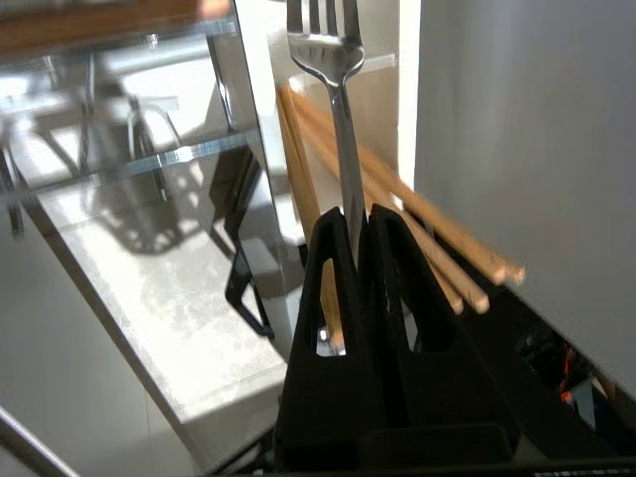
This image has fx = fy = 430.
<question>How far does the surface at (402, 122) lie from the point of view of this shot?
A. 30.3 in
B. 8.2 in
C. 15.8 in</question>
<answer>B</answer>
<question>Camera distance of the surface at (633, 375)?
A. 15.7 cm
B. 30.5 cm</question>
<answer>A</answer>
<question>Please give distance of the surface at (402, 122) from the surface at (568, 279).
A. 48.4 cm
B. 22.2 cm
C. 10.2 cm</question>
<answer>C</answer>
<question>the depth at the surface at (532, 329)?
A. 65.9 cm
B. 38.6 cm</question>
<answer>B</answer>
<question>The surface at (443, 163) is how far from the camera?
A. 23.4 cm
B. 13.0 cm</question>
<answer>A</answer>
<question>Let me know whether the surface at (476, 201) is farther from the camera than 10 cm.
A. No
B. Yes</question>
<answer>B</answer>
